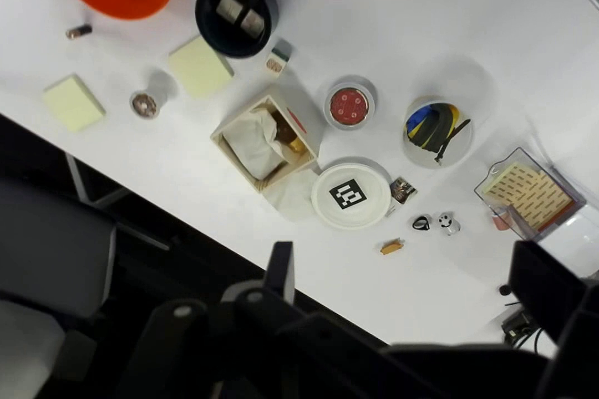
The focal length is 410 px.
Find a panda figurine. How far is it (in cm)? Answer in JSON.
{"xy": [448, 223], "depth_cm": 81.4}
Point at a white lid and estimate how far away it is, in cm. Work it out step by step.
Position in the image: (350, 189)
Edge pixels: (311, 196), (390, 196)
Size in pixels = 390 - 311 = 79 px
Actual size ≈ 15.2 cm
Depth = focal length · actual size / size in pixels = 410 · 15.2 / 79 = 78.9 cm
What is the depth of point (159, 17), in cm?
64.1
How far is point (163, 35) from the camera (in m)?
0.656
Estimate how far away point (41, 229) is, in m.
1.193
